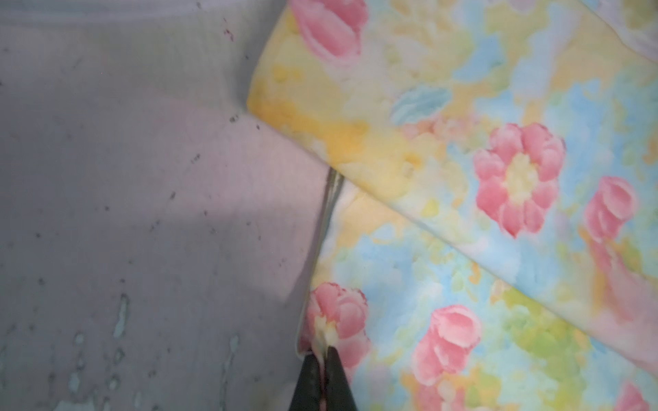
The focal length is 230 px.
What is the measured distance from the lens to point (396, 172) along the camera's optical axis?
0.297 ft

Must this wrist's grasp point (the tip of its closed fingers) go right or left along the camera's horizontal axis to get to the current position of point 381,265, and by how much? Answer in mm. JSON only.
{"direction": "right", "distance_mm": 26}

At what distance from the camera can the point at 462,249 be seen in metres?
0.096

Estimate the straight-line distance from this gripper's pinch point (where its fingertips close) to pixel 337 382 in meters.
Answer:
0.023

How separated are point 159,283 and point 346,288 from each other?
0.077 metres

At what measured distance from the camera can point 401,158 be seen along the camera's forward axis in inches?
3.57

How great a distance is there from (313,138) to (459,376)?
114mm

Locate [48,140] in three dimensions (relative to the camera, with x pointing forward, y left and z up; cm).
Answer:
(8.7, 10.3, 2.9)

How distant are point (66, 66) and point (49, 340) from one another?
9.8 cm

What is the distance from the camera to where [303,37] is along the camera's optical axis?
8.6 cm

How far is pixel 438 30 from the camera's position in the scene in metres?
0.092

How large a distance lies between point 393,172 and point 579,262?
3.65 inches

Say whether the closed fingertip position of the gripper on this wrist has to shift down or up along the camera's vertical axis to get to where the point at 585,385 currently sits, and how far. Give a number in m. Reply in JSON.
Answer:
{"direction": "down", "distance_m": 0.019}

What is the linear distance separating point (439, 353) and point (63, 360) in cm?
15.1

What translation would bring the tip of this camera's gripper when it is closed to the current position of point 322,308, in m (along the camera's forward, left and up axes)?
(0.003, -0.001, 0.017)

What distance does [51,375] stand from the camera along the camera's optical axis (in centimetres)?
8.8

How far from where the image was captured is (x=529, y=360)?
0.103 meters

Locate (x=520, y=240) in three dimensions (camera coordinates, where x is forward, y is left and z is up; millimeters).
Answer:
(98, -85, -7)

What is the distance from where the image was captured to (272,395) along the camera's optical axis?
0.100 metres

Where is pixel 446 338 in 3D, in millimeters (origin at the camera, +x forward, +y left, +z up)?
(100, -54, -47)

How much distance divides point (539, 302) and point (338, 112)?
11.6 centimetres

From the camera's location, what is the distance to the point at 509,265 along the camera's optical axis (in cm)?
9.7
